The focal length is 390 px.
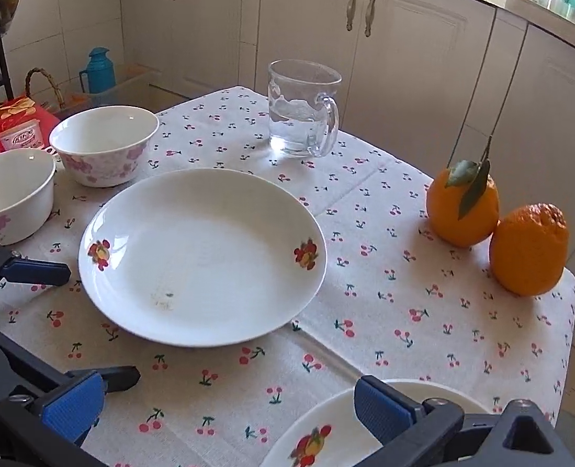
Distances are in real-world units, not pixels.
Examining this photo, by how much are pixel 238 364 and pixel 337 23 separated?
112.3 centimetres

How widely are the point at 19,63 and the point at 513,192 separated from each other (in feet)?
6.26

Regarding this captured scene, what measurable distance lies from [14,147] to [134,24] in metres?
1.45

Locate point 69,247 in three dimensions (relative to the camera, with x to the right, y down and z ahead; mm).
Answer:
(-186, 7, 298)

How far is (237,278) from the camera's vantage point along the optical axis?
298 mm

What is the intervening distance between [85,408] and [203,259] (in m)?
0.21

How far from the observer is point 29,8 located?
119.4cm

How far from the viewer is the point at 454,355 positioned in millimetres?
276

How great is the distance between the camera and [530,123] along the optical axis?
0.86m

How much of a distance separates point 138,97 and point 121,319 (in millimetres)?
1691

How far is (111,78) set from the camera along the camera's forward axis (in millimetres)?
1506

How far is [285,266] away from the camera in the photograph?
1.004ft

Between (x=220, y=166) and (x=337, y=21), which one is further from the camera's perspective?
(x=337, y=21)

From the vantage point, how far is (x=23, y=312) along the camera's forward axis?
241mm

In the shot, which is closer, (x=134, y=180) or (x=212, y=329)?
(x=212, y=329)

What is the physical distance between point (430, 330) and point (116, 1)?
1.95m

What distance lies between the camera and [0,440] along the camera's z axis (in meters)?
0.06

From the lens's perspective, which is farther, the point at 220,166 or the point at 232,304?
the point at 220,166

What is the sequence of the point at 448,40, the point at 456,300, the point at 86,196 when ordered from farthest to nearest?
the point at 448,40 → the point at 86,196 → the point at 456,300

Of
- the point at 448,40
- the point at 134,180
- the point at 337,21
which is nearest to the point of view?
the point at 134,180

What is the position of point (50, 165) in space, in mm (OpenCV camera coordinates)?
(-209, -68, 303)

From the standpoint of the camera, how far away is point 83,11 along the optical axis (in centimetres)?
141.0

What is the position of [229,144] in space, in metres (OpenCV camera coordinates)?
(-0.066, -0.107, 0.453)
